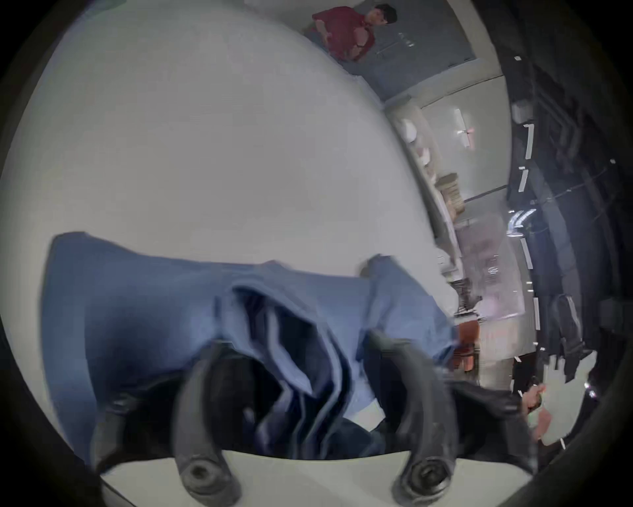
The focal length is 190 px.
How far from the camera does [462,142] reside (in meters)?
2.50

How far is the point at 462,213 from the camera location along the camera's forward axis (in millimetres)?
4704

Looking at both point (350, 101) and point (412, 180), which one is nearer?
point (350, 101)

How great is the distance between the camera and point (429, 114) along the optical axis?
7.086 feet

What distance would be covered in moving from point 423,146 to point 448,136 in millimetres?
949

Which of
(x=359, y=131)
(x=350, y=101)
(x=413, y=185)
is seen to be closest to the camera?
(x=359, y=131)

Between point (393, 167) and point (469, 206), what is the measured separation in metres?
5.99

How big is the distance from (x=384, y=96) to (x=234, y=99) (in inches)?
122.92

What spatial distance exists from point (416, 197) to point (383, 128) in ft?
1.11

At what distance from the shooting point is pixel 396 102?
2.06 m

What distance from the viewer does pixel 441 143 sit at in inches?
104.74

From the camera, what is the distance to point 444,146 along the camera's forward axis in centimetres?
271.0

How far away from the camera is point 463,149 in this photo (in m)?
2.64

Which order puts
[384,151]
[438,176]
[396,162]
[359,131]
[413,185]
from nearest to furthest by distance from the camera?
[359,131] → [384,151] → [396,162] → [413,185] → [438,176]

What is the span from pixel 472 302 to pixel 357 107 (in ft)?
24.18

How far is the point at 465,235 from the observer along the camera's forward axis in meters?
5.42

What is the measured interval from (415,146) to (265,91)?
9.599 ft

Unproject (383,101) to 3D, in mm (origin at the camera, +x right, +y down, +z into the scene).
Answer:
(1023, -2349, 2139)

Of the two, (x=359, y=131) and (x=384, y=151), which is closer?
(x=359, y=131)

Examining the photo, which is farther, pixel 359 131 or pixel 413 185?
pixel 413 185

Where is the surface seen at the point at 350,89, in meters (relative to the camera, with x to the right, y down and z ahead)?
(0.134, -0.649, 0.545)

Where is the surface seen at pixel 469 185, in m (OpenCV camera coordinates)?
(3.942, -1.781, 3.563)

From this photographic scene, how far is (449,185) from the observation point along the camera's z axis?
3547 millimetres
